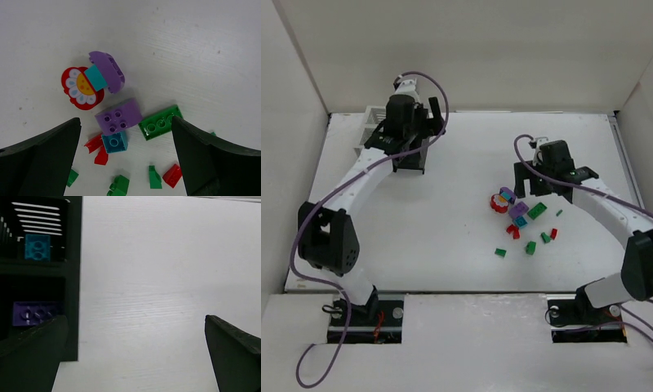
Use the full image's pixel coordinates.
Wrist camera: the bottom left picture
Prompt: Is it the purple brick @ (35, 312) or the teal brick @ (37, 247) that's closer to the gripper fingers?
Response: The purple brick.

